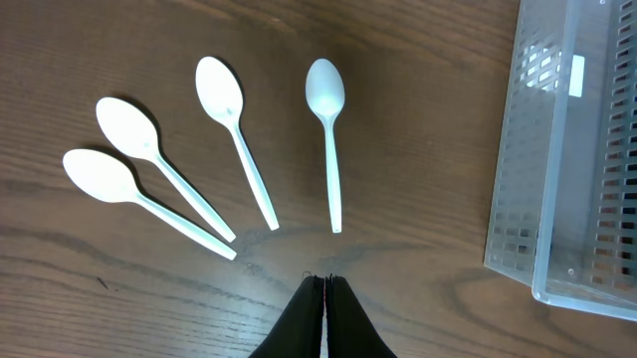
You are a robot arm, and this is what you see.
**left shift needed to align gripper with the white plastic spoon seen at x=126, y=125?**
Yes.

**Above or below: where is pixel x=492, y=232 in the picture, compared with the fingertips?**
Above.

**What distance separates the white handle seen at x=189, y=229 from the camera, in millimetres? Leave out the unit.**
292

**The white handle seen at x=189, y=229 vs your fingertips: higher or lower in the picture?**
Higher.

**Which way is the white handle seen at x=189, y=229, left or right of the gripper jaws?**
left

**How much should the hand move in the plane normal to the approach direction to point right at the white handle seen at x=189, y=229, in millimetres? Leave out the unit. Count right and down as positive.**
[-119, 97]

